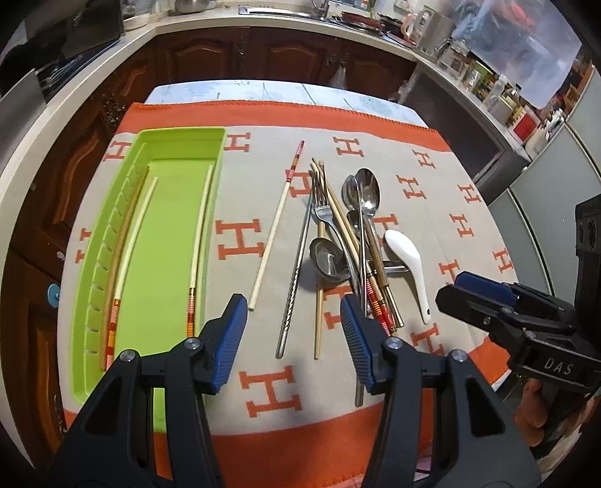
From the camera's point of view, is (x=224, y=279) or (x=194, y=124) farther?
(x=194, y=124)

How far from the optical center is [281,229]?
0.24 metres

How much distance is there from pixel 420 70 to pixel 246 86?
84.9 centimetres

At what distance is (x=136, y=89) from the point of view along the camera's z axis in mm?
479

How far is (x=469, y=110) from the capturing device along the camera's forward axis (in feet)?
1.82

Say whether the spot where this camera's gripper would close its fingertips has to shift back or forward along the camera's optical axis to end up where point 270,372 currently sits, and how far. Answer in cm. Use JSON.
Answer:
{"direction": "forward", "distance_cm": 4.2}

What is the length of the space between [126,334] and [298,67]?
98.9 centimetres

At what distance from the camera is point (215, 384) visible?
63 millimetres

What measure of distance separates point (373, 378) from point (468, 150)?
899mm

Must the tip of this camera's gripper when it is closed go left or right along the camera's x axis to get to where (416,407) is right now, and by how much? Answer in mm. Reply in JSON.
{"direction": "right", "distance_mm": 33}

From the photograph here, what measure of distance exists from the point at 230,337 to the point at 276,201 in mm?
191

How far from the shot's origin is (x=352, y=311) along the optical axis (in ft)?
0.32

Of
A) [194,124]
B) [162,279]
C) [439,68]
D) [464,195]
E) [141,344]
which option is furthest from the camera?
[439,68]

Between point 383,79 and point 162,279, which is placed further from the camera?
point 383,79

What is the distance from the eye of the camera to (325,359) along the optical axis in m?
0.19

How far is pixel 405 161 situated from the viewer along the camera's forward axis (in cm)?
35.9

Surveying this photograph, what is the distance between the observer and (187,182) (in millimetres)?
249

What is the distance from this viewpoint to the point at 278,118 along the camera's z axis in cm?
34.2

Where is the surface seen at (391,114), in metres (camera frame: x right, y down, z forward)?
(0.233, -0.292, 0.463)

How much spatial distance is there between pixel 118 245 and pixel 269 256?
0.16 meters

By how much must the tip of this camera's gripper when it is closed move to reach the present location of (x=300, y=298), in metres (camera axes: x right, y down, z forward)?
(0.006, 0.024, 0.080)

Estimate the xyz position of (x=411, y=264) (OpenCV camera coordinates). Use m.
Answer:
(0.130, 0.032, 0.233)

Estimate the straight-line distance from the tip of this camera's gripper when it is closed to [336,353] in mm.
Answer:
102

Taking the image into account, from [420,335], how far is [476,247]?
0.21m

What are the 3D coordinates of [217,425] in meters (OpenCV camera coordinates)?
(-0.065, 0.161, 0.138)

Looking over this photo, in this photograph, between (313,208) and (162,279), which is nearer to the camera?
(162,279)

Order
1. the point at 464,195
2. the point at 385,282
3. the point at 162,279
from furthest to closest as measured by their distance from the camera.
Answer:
the point at 464,195
the point at 385,282
the point at 162,279
